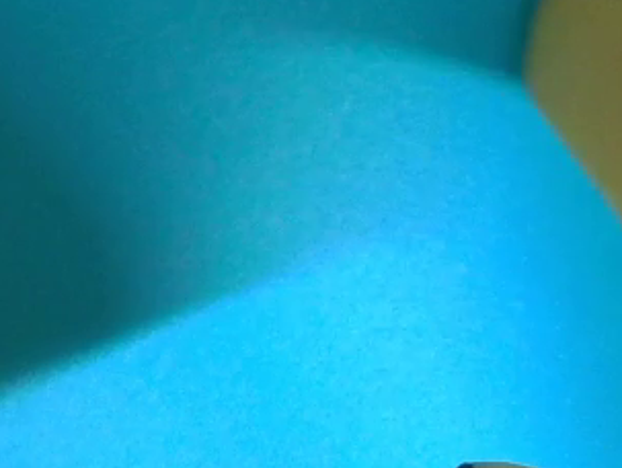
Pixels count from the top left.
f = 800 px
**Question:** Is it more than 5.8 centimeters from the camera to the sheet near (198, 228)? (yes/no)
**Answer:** yes

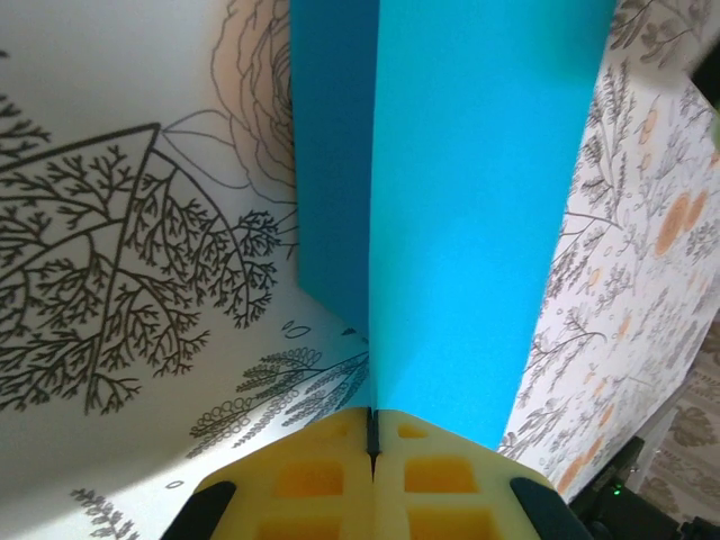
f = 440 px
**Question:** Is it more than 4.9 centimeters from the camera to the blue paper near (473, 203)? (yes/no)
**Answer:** yes

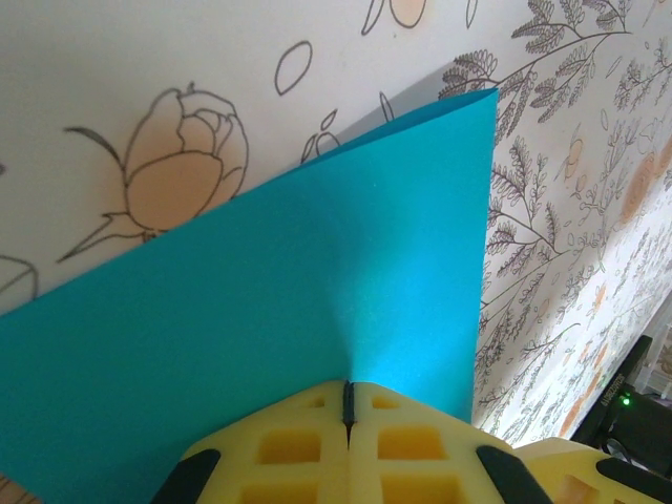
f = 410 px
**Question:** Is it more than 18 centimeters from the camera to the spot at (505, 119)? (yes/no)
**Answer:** no

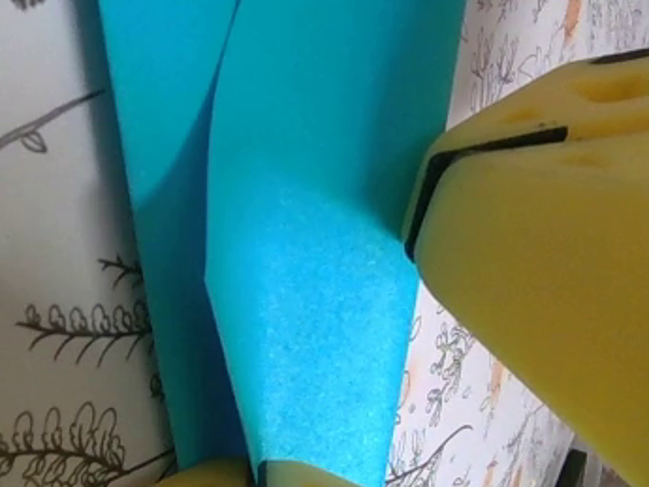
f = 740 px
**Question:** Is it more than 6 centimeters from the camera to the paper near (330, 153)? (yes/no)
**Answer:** yes

